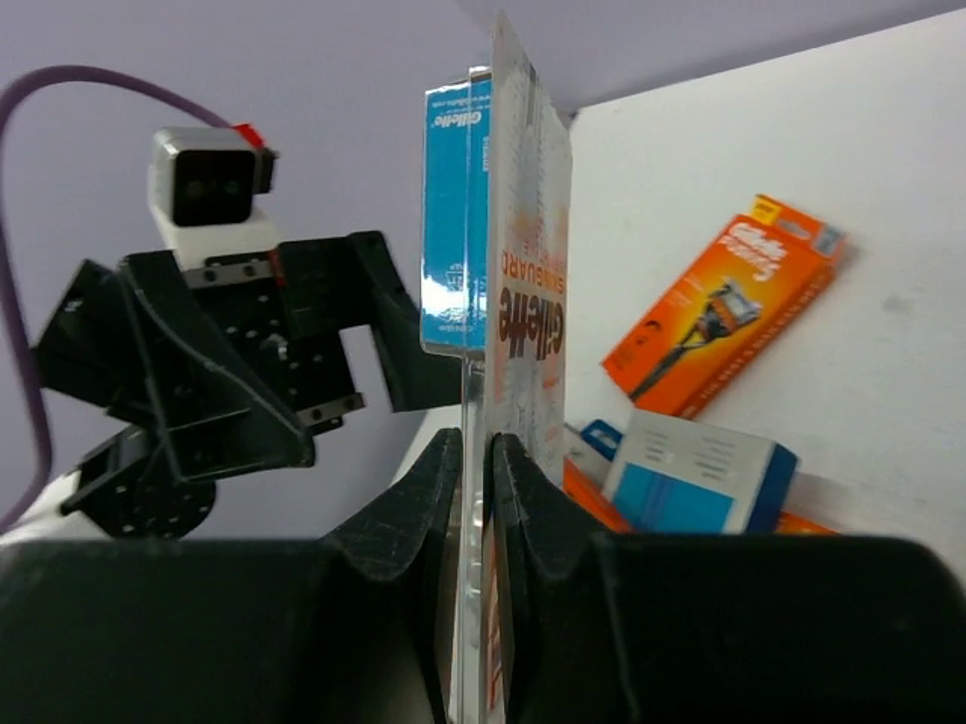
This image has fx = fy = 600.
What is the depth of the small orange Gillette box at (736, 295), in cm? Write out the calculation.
Physical span ≈ 19.4 cm
Endpoints: (632, 399), (813, 219)
Span in pixels = √((813 - 632)² + (399 - 219)²) = 255 px
Depth = focal length × physical span / span in pixels = 600 × 19.4 / 255 = 45.6 cm
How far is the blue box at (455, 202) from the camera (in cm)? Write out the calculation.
Physical span ≈ 6.3 cm
Endpoints: (452, 353), (459, 83)
Span in pixels = √((459 - 452)² + (353 - 83)²) = 270 px
Depth = focal length × physical span / span in pixels = 600 × 6.3 / 270 = 14.0 cm
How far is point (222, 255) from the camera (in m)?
0.291
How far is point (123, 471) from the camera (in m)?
0.329
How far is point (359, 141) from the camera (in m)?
0.714
